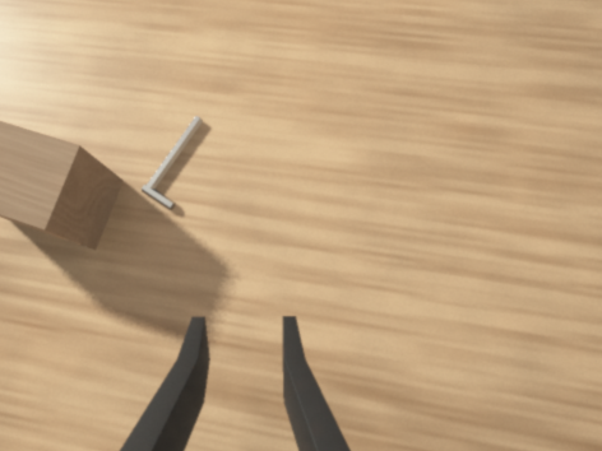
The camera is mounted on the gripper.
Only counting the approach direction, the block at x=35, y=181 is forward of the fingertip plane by 5.3 centimetres.
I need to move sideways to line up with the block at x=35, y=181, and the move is 8.1 centimetres to the left.
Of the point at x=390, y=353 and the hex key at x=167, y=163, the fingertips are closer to the point at x=390, y=353.
